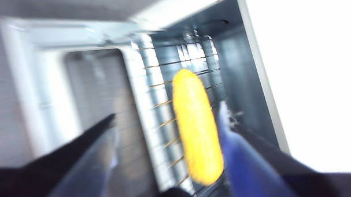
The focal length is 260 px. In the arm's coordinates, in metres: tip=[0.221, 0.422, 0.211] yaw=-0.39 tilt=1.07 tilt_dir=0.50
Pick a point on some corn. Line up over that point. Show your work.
Corn: pixel (197, 132)
Spot straight below the gripper: (14, 143)
Error right in the picture: about 0.157 m
Error up in the picture: about 0.020 m
Picture right, in the arm's axes = (cos(yaw), sin(yaw)) = (cos(-0.39), sin(-0.39)) = (0.925, -0.380)
Picture up, in the arm's axes = (-sin(yaw), cos(yaw)) = (0.380, 0.925)
Move = error right * picture right + error up * picture up = 0.157 * (0.925, -0.380) + 0.020 * (0.380, 0.925) = (0.153, -0.041) m
Target = tip + move = (0.221, 0.422) + (0.153, -0.041) = (0.374, 0.381) m
Distance to move = sqrt(0.153^2 + (-0.041)^2) = 0.158 m
Lined up to begin with (within 0.02 m)? 0.158 >= 0.02, so no
